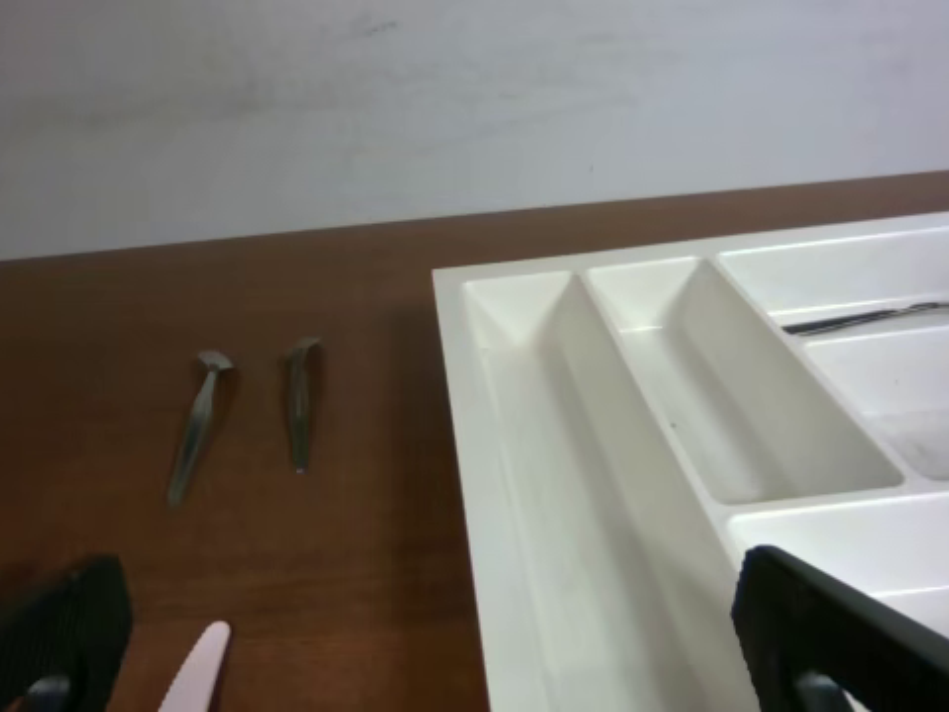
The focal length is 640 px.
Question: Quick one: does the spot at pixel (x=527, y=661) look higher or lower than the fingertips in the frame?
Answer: lower

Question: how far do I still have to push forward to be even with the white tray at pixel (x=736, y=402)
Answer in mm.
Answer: 243

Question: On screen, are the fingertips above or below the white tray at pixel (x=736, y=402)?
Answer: below

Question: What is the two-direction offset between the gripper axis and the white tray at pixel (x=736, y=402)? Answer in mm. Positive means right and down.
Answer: [169, 109]

